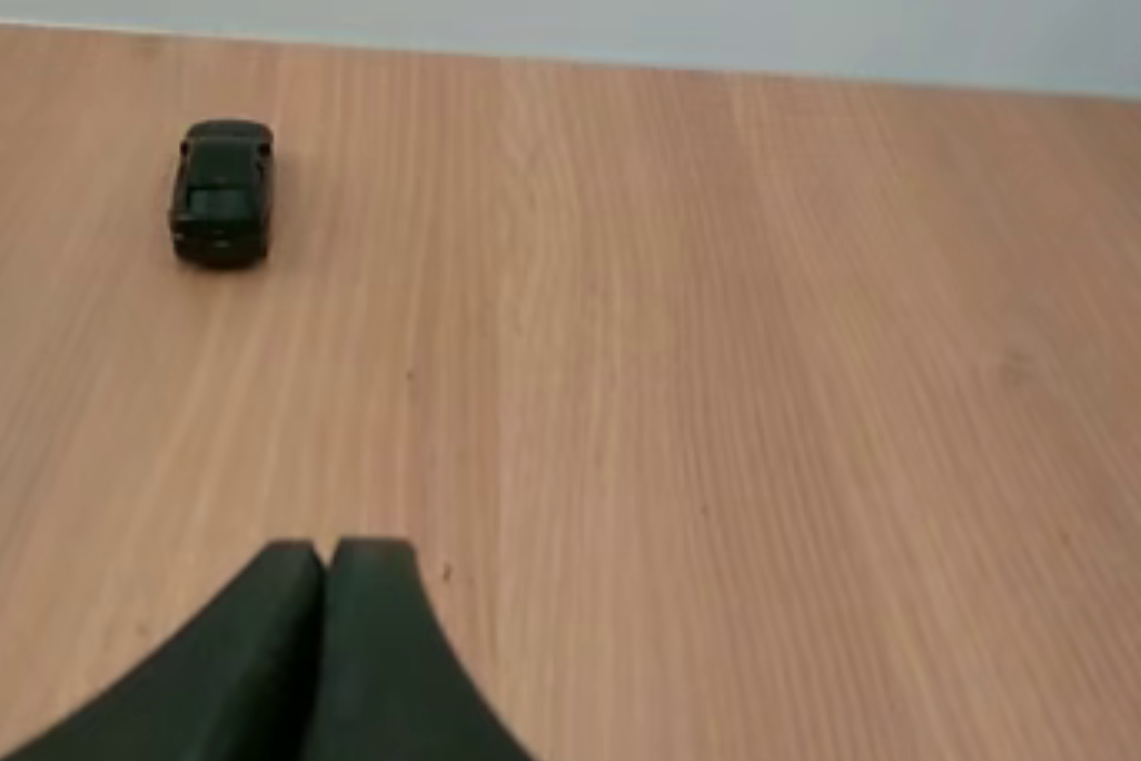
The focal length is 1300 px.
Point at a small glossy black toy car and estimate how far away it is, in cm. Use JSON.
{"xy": [225, 161], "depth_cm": 37.6}
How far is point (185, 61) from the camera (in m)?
0.47
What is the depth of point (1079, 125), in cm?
47.5
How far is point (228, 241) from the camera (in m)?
0.36
